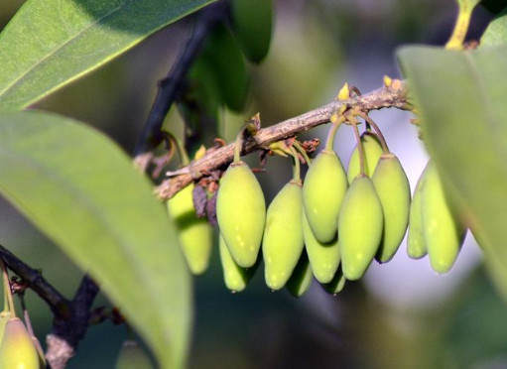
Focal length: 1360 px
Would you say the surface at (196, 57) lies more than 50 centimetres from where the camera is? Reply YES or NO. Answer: NO
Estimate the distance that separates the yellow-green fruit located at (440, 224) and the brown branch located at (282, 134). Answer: 4.1 centimetres or so.
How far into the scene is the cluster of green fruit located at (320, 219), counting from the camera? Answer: I'd say 23.1 centimetres.
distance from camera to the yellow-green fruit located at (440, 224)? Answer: Close to 22.1 centimetres.
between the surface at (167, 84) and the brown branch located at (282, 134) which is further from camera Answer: Looks like the surface at (167, 84).
